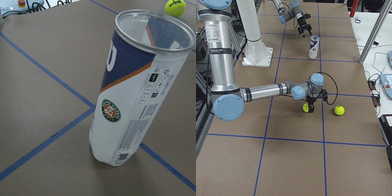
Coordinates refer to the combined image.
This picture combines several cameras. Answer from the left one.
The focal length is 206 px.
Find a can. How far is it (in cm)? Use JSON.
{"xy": [136, 94], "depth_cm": 20.0}
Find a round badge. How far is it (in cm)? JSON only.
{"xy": [111, 111], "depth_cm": 23.1}
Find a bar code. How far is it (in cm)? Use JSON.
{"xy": [119, 158], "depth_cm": 28.8}
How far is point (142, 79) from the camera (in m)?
0.187
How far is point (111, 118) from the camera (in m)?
0.237
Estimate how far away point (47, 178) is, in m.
0.289
